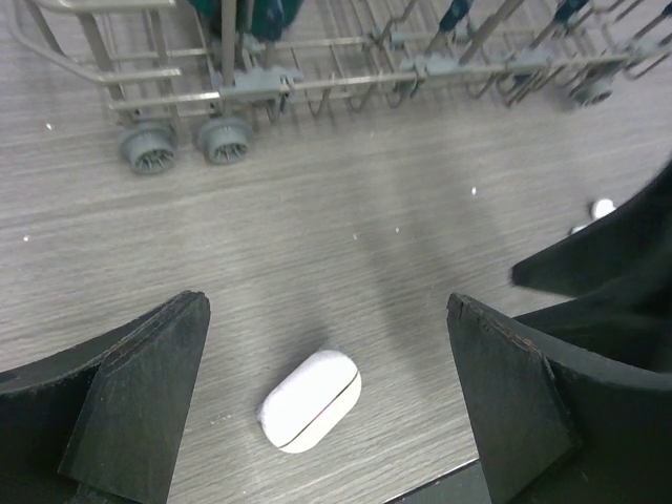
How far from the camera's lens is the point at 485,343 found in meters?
0.12

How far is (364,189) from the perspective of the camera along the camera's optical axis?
0.31 metres

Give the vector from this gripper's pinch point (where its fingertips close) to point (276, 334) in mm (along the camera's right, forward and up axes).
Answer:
(-36, 117, -34)

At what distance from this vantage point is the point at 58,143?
0.26 m

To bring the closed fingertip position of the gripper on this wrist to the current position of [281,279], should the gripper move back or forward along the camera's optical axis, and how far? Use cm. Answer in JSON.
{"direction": "forward", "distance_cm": 12.6}

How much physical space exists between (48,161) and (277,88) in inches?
6.02

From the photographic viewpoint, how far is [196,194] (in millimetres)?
272

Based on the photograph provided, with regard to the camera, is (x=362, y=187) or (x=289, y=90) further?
(x=362, y=187)

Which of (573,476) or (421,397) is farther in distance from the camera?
(421,397)

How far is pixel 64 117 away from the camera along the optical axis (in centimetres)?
25.9

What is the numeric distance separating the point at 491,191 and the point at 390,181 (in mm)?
92

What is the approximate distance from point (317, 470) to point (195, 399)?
0.09 meters

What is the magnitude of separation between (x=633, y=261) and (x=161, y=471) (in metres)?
0.23

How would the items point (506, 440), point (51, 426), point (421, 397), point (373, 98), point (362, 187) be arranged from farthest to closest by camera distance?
point (373, 98) → point (362, 187) → point (421, 397) → point (506, 440) → point (51, 426)

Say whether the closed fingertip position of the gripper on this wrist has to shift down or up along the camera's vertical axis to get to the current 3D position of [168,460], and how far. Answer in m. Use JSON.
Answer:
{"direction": "down", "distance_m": 0.040}

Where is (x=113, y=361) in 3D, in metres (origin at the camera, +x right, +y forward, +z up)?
(-0.047, 0.087, -0.023)

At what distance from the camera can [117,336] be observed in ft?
0.33

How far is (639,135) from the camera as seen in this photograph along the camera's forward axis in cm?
41.1

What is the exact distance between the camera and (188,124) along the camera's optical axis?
0.921 ft

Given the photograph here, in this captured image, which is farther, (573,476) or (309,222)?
(309,222)

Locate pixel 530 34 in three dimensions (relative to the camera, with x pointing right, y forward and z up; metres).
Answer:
(0.187, 0.394, 0.212)

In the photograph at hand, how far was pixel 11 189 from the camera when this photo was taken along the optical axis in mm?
241

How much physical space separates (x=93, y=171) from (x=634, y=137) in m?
0.48

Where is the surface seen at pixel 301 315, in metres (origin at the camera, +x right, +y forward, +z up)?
(-0.023, 0.274, -0.041)

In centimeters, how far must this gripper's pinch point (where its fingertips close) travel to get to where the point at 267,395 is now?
13.4

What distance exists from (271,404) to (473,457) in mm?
151

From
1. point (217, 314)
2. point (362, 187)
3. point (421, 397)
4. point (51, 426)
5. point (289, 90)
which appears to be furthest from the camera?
point (362, 187)
